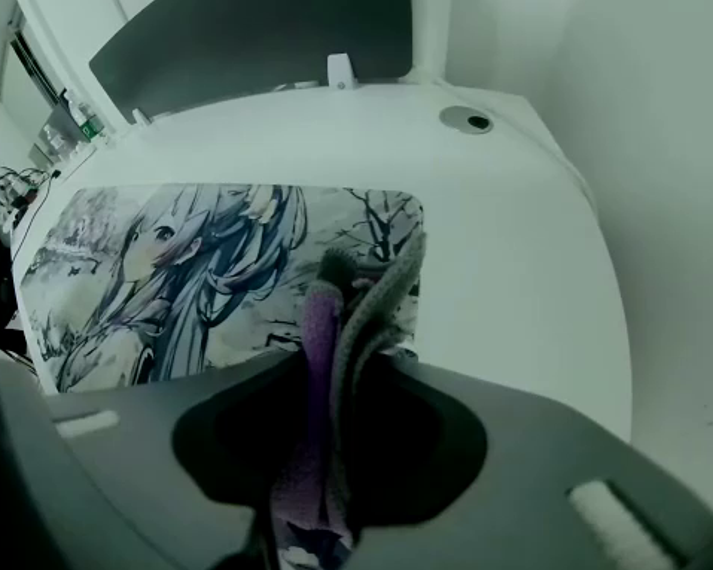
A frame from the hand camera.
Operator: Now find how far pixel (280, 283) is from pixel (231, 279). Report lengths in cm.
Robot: 4.3 cm or so.
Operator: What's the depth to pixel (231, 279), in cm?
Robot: The depth is 16.2 cm.
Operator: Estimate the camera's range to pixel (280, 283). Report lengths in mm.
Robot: Maybe 157 mm.
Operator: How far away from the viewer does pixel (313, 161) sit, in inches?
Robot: About 8.2 in.
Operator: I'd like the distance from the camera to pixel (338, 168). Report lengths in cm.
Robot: 20.0 cm from the camera.
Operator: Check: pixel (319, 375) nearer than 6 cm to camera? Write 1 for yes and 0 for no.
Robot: 0
